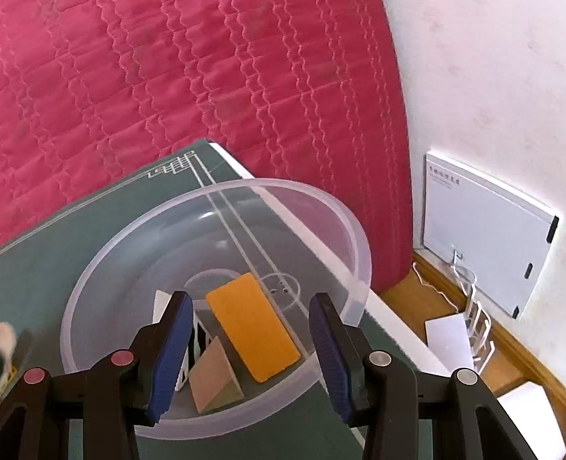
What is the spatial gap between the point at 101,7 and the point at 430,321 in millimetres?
1145

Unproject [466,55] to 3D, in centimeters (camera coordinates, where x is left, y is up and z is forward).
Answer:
(-39.9, 35.4, 48.3)

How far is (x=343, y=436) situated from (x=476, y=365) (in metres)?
0.829

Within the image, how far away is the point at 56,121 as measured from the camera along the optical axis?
39.9cm

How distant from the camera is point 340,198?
2.408 feet

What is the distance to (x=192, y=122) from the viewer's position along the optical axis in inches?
20.25

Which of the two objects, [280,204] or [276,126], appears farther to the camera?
[276,126]

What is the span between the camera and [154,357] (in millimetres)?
74

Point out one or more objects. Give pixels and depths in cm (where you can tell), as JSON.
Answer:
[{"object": "clear bowl", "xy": [128, 260]}, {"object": "orange block", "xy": [253, 333], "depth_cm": 16.3}]

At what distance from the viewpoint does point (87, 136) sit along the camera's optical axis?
43.9 cm

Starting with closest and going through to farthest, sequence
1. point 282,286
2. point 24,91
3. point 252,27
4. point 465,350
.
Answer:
point 282,286 < point 24,91 < point 252,27 < point 465,350

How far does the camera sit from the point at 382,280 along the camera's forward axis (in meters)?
0.984

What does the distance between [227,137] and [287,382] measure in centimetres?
50.2

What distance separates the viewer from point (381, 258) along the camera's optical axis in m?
0.925

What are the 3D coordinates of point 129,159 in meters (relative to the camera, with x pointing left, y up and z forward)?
(0.273, 0.126, 0.492)

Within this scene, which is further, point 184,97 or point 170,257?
point 184,97

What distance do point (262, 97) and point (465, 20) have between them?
1.520ft

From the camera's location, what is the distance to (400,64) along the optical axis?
65.7cm
